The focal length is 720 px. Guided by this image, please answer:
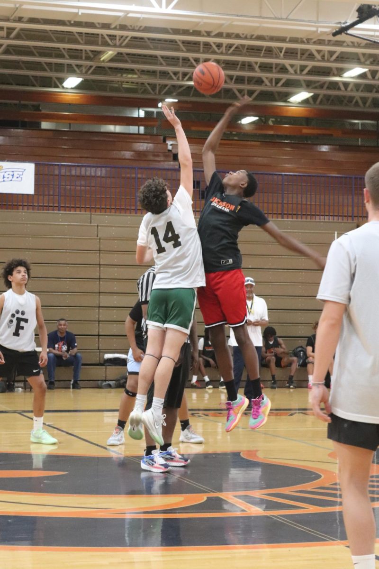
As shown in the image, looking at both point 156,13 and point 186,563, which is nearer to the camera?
point 186,563

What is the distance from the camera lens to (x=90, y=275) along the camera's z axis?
15.6m

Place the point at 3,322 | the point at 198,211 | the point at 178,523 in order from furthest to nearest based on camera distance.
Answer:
the point at 198,211, the point at 3,322, the point at 178,523

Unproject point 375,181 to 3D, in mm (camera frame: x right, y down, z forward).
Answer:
(690, -379, 2646)

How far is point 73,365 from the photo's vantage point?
48.4 feet

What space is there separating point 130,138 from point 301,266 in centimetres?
632

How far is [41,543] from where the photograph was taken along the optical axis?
347 centimetres

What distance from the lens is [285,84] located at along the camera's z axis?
826 inches

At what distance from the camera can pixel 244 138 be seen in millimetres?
21484

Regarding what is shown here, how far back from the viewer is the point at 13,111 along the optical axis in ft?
64.8

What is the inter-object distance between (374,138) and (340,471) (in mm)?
20867

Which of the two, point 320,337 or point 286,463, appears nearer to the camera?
point 320,337

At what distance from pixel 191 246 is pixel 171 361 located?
2.80 ft

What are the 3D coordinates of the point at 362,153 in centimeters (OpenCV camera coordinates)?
(506, -384, 2095)

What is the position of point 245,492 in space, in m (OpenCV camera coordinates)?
(0.37, 1.37, 4.72)

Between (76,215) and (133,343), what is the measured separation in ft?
31.4

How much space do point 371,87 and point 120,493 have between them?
1918 cm

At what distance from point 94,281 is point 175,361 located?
10.5 meters

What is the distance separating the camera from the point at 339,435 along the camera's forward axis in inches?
104

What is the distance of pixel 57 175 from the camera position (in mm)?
17656

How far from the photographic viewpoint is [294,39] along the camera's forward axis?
16578mm

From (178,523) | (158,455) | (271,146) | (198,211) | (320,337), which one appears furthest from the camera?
(271,146)

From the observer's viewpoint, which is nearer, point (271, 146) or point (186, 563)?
point (186, 563)
